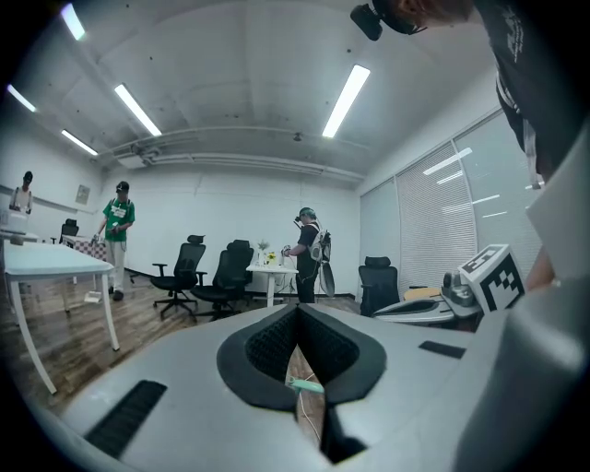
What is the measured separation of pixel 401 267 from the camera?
72.20 inches

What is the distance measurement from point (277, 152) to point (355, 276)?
11.299 ft

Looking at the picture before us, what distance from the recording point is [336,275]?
2.95 meters

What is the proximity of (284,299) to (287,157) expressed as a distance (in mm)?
3202

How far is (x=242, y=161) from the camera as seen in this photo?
2492mm

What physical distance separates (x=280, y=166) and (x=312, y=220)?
4.924ft

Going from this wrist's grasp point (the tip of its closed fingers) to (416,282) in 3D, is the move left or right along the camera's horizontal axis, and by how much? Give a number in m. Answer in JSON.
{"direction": "right", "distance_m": 1.651}

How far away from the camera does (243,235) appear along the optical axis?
9.049ft

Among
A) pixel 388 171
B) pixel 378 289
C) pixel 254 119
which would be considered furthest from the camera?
pixel 254 119

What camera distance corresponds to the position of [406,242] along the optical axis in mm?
1796

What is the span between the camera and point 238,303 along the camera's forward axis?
2170mm

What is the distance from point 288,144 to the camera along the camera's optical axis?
2811 millimetres

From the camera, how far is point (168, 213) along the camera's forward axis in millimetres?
2525

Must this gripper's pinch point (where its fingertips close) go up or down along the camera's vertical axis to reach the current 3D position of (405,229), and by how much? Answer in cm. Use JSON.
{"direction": "up", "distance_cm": 15.7}

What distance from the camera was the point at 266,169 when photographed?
3060 mm

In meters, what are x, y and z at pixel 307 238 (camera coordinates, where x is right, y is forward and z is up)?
(0.139, 1.723, -0.030)

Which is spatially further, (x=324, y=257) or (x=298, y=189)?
(x=298, y=189)

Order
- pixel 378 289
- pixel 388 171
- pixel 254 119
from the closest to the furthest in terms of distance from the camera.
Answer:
pixel 378 289 → pixel 388 171 → pixel 254 119

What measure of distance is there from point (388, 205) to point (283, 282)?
2506mm

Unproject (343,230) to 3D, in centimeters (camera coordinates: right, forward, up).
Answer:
(108.5, 311.9, 11.4)

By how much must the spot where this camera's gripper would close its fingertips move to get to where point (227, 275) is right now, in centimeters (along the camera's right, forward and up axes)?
(-97.0, 169.0, -49.7)

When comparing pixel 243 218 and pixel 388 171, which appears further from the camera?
pixel 243 218

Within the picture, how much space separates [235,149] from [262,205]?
59.33 inches

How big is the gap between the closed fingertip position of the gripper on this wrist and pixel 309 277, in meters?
1.64

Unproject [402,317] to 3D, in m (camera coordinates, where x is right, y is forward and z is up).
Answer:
(0.124, 0.126, -0.096)

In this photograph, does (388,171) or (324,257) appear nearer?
(324,257)

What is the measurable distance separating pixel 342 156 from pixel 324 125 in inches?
32.47
